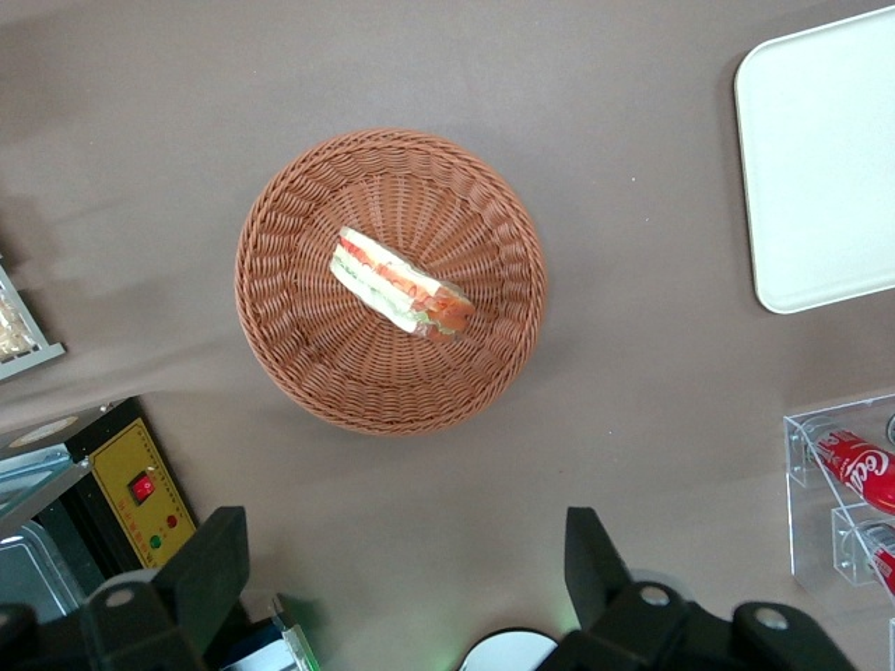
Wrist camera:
Query: How much more must the gripper move forward for its fingers to be level with the sandwich? (in m)
Result: 0.305
Query: If you want to line up with the sandwich, is it a left or a right move?
Result: left
Query: Camera-to-basket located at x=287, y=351 range? (in m)
Result: 0.548
